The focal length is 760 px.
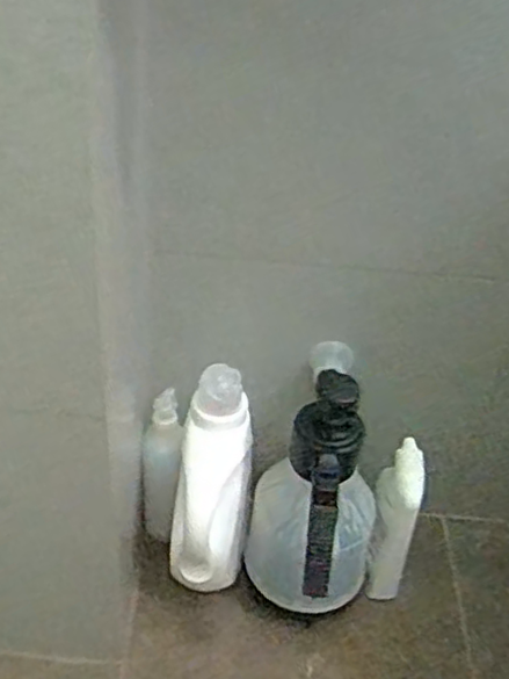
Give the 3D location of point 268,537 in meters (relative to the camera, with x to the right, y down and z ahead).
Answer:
(0.015, 0.220, 0.848)

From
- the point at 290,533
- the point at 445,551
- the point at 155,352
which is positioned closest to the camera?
the point at 290,533

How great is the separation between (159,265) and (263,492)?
0.28 m

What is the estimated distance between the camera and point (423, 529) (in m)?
0.99

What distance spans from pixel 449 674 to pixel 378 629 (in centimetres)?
9.1

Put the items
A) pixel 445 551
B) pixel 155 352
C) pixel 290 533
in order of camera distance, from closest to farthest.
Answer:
pixel 290 533
pixel 155 352
pixel 445 551

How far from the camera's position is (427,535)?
98.8 cm

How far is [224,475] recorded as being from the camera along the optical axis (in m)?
0.82

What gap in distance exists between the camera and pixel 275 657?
2.854 feet

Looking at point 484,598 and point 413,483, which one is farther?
point 484,598

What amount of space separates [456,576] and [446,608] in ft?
0.15

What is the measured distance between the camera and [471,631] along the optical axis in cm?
92.8

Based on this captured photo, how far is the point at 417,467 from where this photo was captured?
822 millimetres

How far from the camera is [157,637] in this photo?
2.819ft

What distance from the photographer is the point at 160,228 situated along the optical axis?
82.1 centimetres

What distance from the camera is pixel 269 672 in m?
0.86

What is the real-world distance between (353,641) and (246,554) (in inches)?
6.35

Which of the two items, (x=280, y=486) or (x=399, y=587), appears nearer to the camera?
(x=280, y=486)

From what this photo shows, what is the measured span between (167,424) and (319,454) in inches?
8.40

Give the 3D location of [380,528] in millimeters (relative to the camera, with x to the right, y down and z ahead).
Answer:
(141, 213, 866)

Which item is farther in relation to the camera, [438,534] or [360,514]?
[438,534]

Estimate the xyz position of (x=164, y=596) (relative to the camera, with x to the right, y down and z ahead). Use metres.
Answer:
(-0.105, 0.297, 0.879)

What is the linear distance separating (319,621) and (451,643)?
0.16m
